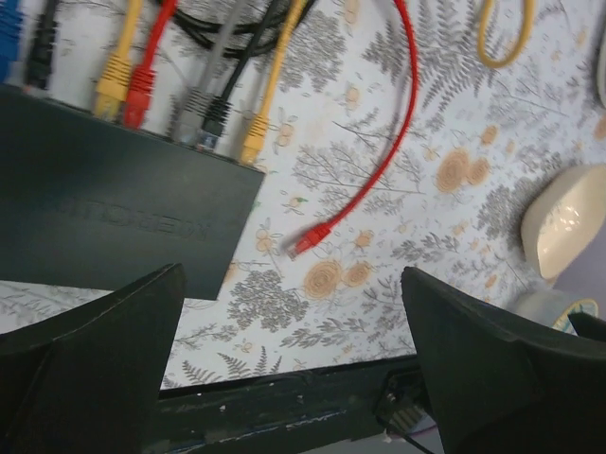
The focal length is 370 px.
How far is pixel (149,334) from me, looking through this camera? 4.5 in.
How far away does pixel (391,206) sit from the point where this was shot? 13.8 in.
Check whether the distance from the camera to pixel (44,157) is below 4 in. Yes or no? No.
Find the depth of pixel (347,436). 19.2 in.
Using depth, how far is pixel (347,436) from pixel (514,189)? 14.9 in.
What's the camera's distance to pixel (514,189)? 17.5 in.
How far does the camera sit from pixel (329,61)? 10.3 in.
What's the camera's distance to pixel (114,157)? 7.8 in.
